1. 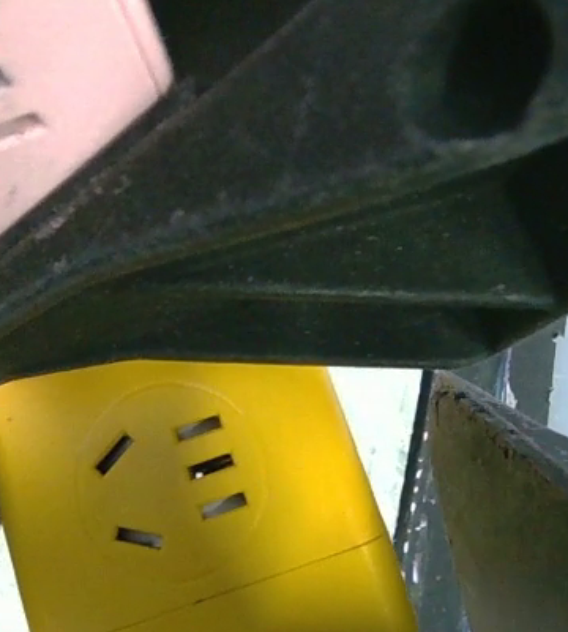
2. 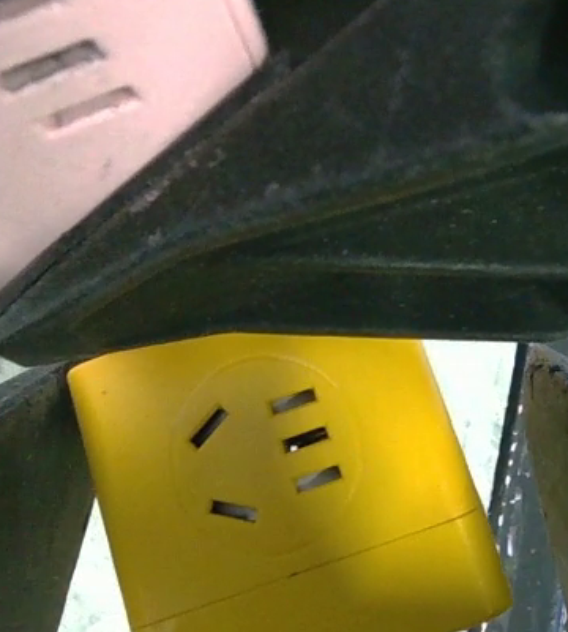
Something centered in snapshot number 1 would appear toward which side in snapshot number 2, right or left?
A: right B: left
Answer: A
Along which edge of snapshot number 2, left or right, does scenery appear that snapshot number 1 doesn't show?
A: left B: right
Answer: A
